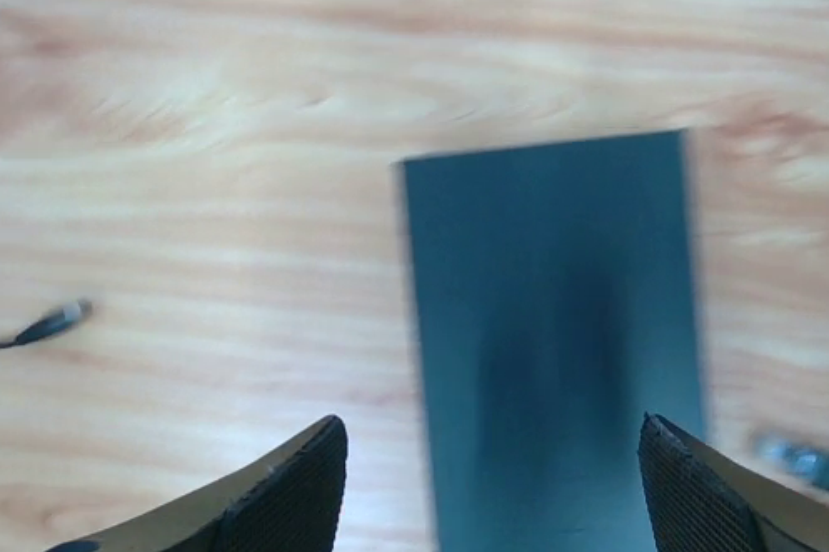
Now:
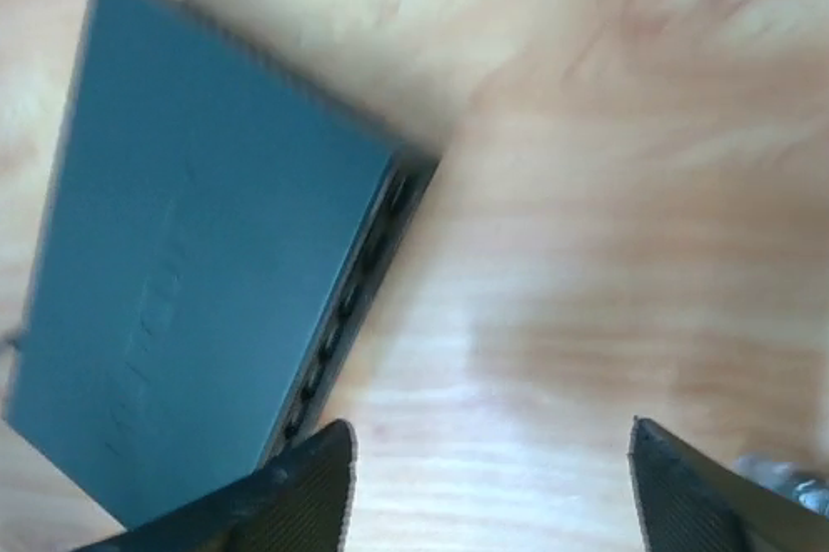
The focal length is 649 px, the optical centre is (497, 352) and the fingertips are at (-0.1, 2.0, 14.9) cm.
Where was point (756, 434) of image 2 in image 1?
[761, 421]
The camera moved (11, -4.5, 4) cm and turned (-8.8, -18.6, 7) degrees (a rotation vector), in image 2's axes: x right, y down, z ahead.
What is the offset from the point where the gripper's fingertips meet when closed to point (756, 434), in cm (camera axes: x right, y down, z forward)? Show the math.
Same point in image 1: (761, 421)
Lens distortion: small
With the camera's turn undone = (761, 421) rotated by (8.8, 18.6, -7) degrees = (1057, 270)
Disparity in x = 1057 - 756 = 301 px
Pixels from centre = 1057 - 497 = 560 px
Depth = (focal length * move right - pixels from centre * move ahead) / disparity = (649 * 11 - 560 * 4) / 301 = (7139 - 2240) / 301 = 4899 / 301 = 16.3 cm
Right of the camera = (x - centre x) * depth / focal length = (756 - 497) * 16.3 / 649 = 6.5 cm
Down from the camera = (y - centre y) * depth / focal length = (434 - 352) * 16.3 / 649 = 2.1 cm
Offset = (right, down, depth) - fingertips = (6.5, 2.1, 16.3) - (-0.1, 2.0, 14.9) = (6.6, 0.1, 1.4) cm
Would the fingertips close on that exact spot? no
